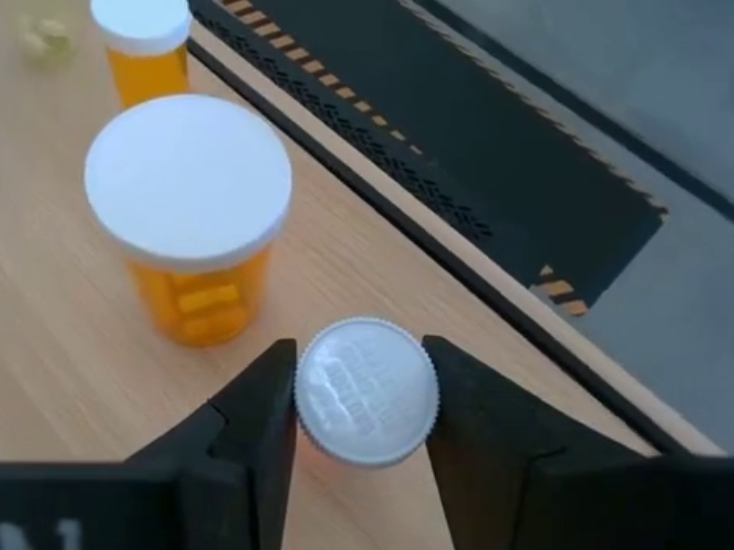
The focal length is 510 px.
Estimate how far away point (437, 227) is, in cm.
20.7
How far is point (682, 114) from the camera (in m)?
1.636
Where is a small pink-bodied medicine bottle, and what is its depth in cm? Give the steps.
Pixel: (366, 396)
Edge pixels: (367, 317), (367, 467)
Apparent span = 467 - 317 = 150 px
True span ≈ 2.6 cm
Distance from the camera = focal length * true span / apparent span = 510 * 2.6 / 150 = 8.8 cm
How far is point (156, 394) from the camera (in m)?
0.154
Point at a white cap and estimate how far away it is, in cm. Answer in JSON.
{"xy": [191, 224], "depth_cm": 10.6}
